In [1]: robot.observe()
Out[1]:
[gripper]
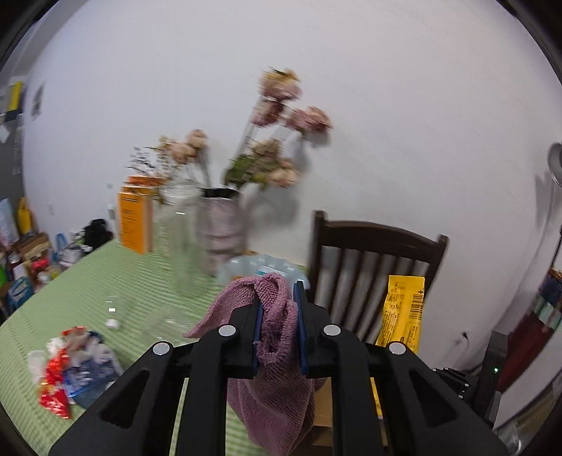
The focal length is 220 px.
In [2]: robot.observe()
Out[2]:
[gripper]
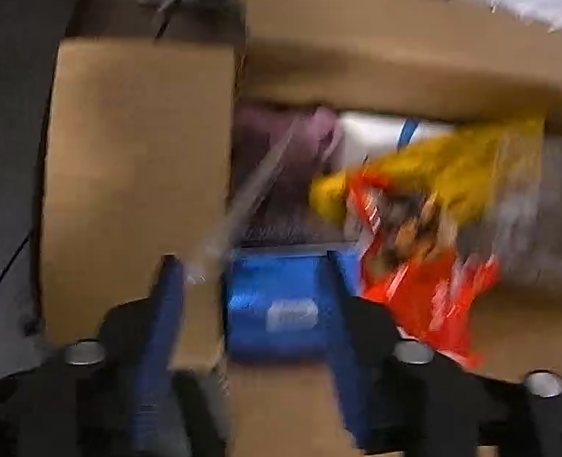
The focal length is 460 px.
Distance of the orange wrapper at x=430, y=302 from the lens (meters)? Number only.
0.240
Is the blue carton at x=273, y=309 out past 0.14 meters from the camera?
yes
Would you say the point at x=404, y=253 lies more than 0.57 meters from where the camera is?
no
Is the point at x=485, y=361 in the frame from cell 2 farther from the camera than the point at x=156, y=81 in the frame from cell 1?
no
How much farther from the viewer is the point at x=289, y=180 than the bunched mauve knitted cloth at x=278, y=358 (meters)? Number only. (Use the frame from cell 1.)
0.414
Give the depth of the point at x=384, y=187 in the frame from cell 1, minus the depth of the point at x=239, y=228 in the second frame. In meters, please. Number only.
0.357
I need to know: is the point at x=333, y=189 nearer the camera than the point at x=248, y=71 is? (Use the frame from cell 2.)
no
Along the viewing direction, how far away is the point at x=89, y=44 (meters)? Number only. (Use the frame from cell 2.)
0.176
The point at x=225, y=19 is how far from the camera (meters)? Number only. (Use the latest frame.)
0.354
